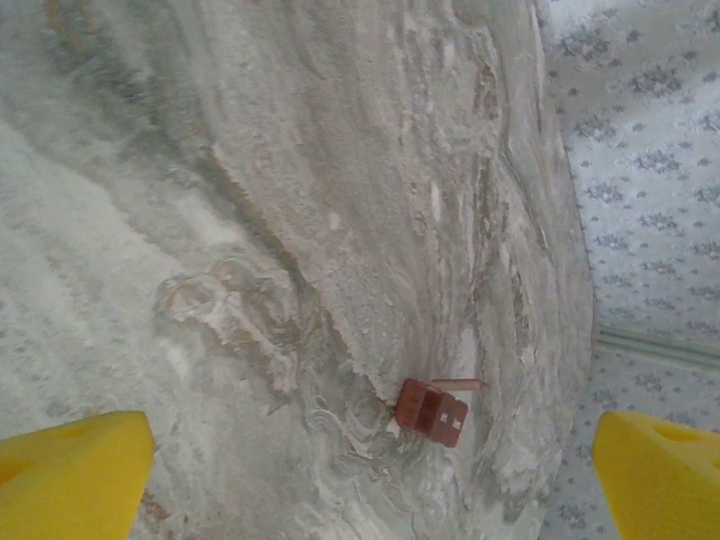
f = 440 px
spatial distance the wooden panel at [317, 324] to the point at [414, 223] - Not in this picture.
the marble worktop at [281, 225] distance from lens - 0.235 metres.
